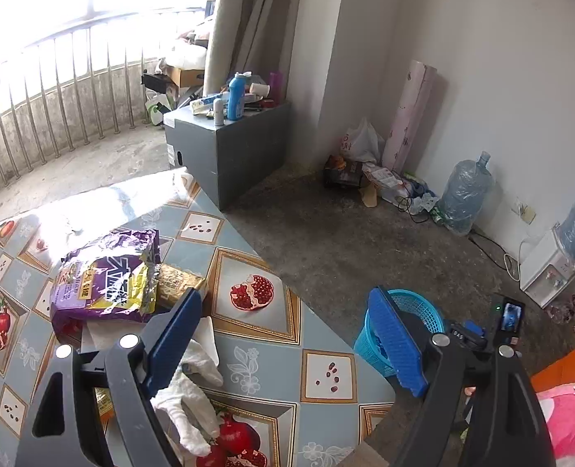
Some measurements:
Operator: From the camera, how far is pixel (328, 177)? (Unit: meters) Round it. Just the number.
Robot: 1.31
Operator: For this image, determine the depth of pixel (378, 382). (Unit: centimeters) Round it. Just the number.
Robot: 25
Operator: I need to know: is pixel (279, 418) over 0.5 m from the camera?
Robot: no
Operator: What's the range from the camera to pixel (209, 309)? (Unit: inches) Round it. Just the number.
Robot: 12
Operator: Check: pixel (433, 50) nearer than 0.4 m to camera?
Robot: no
